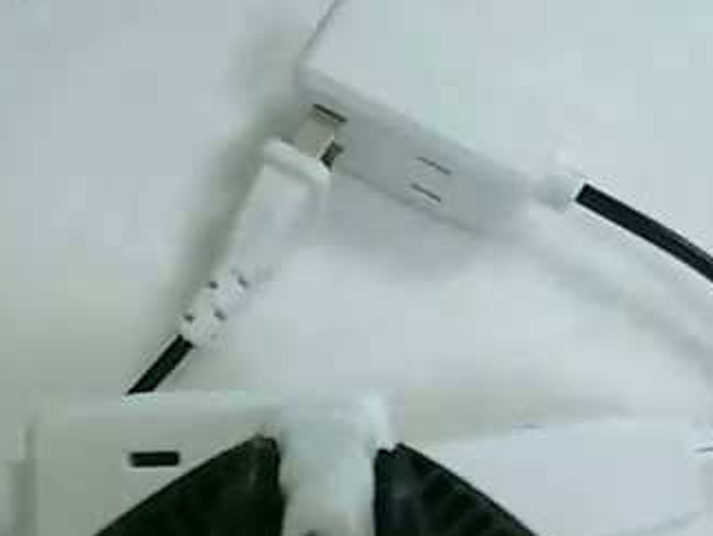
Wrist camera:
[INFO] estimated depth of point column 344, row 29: 215 mm.
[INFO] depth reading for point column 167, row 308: 199 mm.
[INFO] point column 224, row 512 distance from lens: 115 mm.
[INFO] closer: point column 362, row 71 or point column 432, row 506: Point column 432, row 506.
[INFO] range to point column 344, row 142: 217 mm.
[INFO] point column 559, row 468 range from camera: 169 mm.
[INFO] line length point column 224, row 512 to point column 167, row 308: 90 mm.
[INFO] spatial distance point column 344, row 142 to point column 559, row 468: 86 mm.
